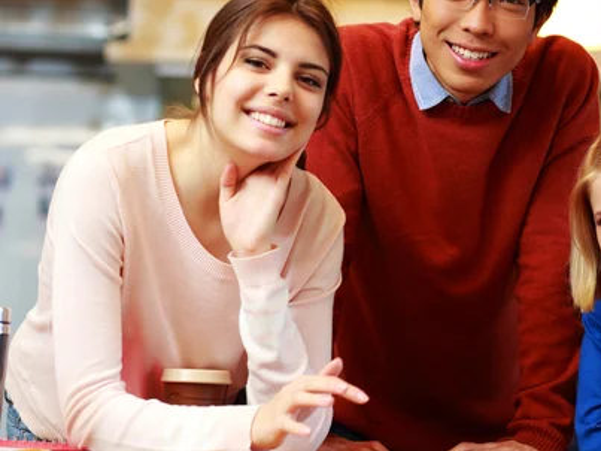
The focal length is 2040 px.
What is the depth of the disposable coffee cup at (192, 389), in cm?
201.3
